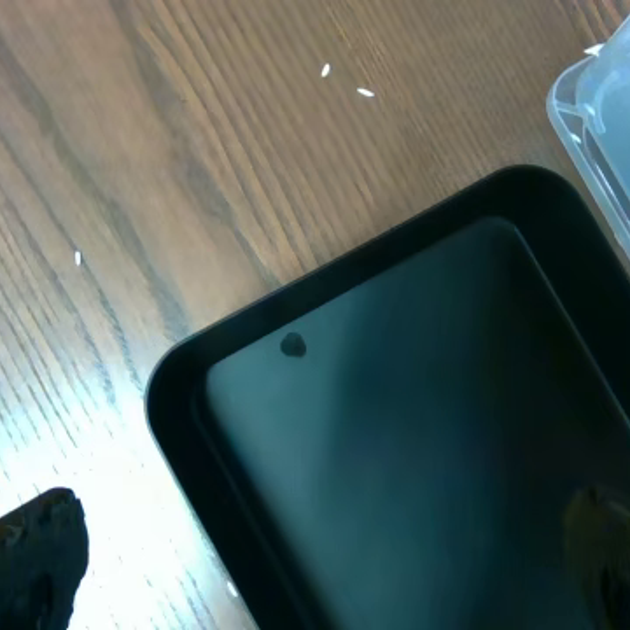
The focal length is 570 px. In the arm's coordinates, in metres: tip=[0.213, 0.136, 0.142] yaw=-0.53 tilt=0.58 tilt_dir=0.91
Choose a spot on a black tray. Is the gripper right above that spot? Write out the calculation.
Black tray: at (391, 413)
Spot straight below the gripper: (289, 434)
Offset right in the image ≈ 0.045 m
Offset up in the image ≈ 0.009 m
Image right, in the arm's axes = (cos(yaw), sin(yaw)) = (cos(-0.53), sin(-0.53)) = (0.863, -0.506)
Image up, in the arm's axes = (-sin(yaw), cos(yaw)) = (0.506, 0.863)
Move = offset right * image right + offset up * image up = 0.045 * (0.863, -0.506) + 0.009 * (0.506, 0.863) = (0.043, -0.015) m
Goal = tip + move = (0.213, 0.136) + (0.043, -0.015) = (0.256, 0.121) m
Length of the move = sqrt(0.043^2 + (-0.015)^2) = 0.046 m
Lined up (within 0.02 m)? 0.046 >= 0.02, so no
